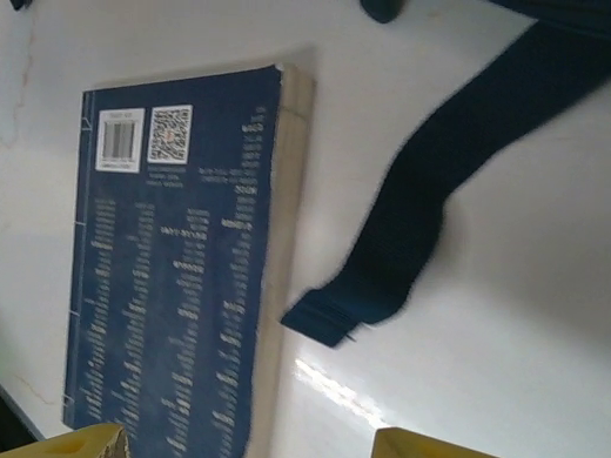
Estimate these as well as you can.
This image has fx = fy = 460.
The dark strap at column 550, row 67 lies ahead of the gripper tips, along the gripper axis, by 7.4 centimetres.
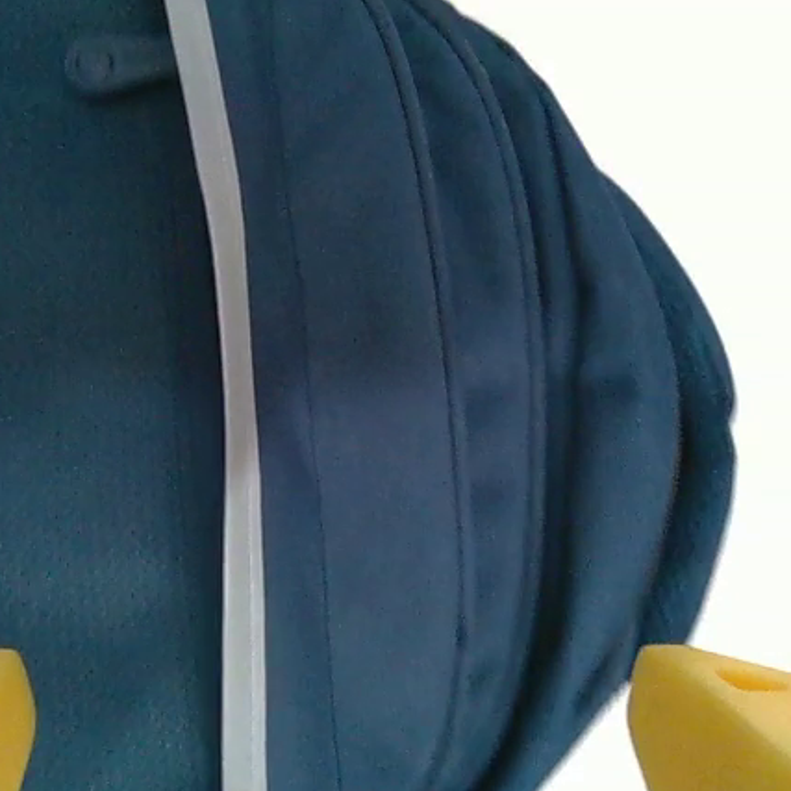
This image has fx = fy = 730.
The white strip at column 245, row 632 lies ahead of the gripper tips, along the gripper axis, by 4.5 centimetres.
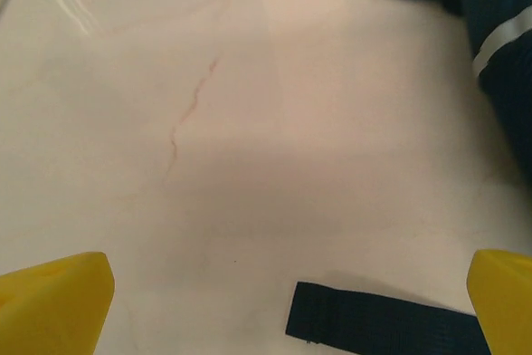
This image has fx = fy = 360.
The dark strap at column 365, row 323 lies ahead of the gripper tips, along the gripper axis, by 4.1 centimetres.
